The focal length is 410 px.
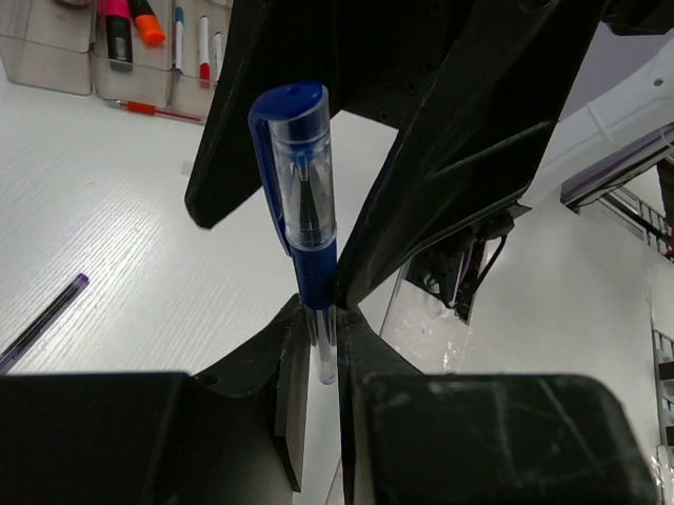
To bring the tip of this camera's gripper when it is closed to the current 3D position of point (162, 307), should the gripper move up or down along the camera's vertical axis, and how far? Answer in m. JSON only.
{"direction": "down", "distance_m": 0.031}

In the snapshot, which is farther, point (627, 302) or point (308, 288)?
point (627, 302)

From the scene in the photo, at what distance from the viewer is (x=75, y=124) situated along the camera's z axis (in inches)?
17.03

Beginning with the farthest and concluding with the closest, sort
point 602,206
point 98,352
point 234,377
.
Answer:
point 602,206 > point 98,352 > point 234,377

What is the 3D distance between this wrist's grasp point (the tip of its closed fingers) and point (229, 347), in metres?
0.283

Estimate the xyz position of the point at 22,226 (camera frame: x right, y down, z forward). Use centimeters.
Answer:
(-28.8, -2.9, 37.0)

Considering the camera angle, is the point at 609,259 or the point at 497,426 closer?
the point at 497,426

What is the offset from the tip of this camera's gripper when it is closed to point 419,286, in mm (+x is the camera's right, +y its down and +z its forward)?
(110, 21, 390)

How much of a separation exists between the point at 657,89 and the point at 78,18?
0.630 meters

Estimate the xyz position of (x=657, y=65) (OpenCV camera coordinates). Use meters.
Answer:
(0.289, -0.176, 0.372)

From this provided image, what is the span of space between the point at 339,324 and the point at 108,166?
0.414 metres

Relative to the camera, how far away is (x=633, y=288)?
2.516 ft

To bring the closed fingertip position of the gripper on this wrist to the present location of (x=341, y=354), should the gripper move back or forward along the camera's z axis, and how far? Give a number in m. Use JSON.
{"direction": "back", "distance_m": 0.058}

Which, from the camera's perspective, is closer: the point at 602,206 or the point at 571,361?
the point at 571,361

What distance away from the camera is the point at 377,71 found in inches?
5.71

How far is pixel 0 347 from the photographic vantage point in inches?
12.83

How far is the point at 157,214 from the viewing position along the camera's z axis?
43.0 centimetres

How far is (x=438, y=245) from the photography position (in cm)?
56.8

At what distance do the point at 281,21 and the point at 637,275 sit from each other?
91.2cm

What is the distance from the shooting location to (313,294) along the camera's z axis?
112 mm

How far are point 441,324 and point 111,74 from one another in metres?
0.488

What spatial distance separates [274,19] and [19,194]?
0.391 meters

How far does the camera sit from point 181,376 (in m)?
0.039

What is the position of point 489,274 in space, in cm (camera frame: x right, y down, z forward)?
(22.1, 2.3, 61.1)

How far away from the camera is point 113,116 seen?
0.456m

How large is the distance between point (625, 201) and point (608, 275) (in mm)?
263

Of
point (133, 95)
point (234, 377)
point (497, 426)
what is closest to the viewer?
point (497, 426)
